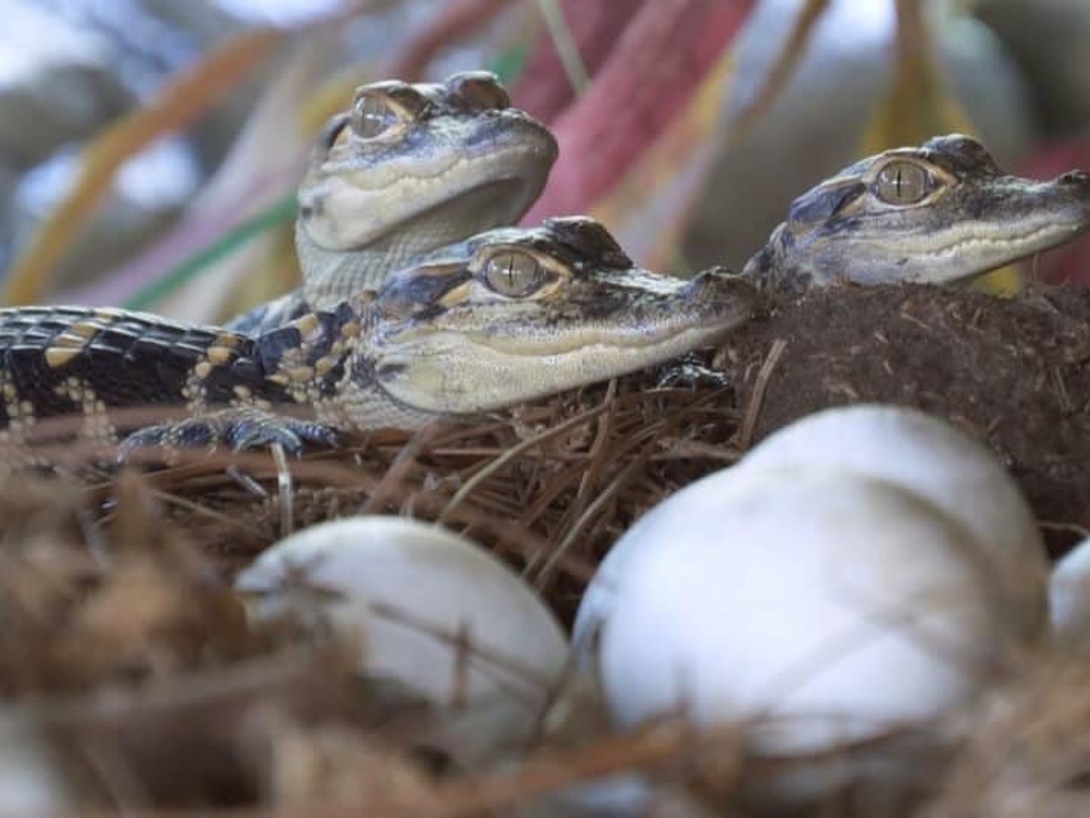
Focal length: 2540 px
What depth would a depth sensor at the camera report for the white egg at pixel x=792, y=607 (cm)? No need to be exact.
28

